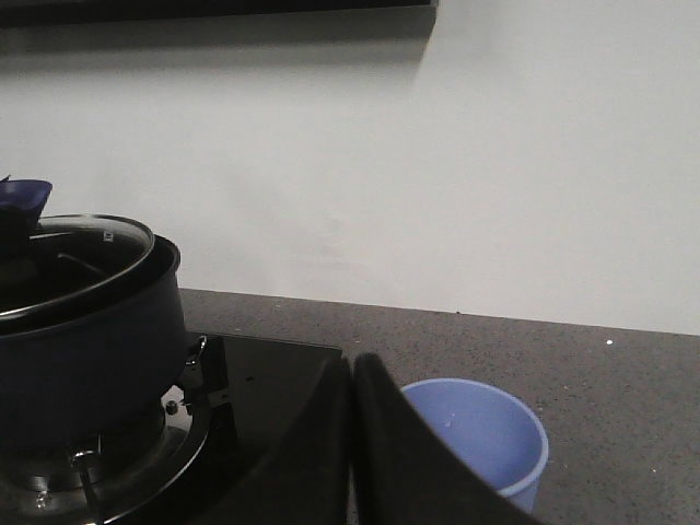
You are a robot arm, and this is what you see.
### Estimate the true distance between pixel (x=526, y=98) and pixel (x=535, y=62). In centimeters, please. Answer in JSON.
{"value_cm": 3.1}

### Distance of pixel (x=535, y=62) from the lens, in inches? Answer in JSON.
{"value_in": 18.8}

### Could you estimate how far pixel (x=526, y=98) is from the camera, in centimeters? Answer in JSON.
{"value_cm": 48.9}

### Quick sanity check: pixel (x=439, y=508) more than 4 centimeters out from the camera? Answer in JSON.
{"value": true}

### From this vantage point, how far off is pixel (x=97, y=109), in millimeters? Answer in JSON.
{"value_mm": 615}

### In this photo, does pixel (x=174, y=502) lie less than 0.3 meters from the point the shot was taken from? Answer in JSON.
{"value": false}

